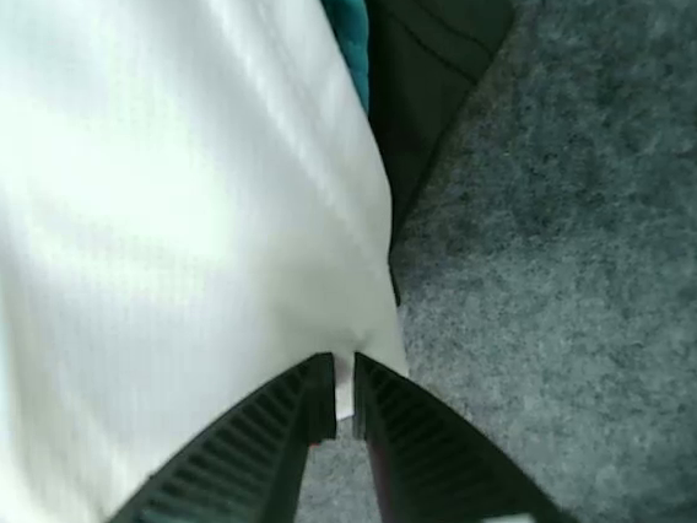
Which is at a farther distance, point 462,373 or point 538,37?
point 462,373

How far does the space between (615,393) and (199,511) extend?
12.4 centimetres

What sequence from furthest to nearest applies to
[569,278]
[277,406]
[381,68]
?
[569,278]
[381,68]
[277,406]

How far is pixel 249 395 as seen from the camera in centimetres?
10.9

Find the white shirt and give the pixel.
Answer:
(157, 224)

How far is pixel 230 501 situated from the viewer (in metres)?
0.084

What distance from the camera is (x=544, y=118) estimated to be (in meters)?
0.139

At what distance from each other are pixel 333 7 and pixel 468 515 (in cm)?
9.6

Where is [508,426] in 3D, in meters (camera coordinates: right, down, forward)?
(0.047, 0.049, 0.162)

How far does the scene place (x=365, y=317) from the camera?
13.0cm

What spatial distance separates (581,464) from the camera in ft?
0.533

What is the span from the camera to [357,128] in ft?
0.370

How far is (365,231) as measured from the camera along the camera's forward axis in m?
0.120

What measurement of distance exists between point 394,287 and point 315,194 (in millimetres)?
51

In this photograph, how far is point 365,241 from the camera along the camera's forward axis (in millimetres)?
121

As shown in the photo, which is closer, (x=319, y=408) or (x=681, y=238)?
(x=319, y=408)

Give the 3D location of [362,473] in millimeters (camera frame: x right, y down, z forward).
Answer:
(4, 67, 173)

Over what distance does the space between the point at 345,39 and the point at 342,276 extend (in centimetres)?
5.0
